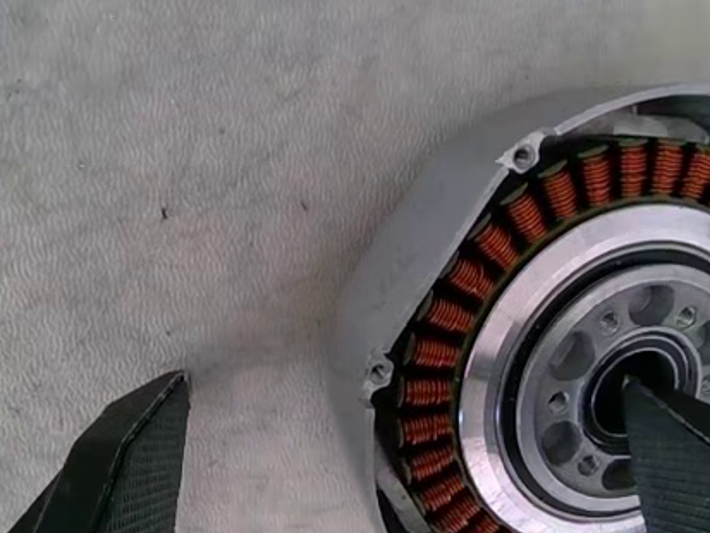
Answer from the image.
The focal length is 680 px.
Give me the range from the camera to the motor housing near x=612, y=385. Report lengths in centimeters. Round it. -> That's 11 centimeters.
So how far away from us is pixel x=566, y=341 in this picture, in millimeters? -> Roughly 103 millimeters from the viewpoint.
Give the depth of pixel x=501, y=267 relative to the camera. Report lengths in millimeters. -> The camera is 99 millimeters from pixel x=501, y=267.
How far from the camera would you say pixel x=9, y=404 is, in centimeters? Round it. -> Close to 10 centimeters.
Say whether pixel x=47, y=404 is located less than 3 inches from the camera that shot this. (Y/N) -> N
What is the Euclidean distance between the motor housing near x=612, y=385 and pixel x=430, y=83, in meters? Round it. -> Best guess: 0.06 meters.
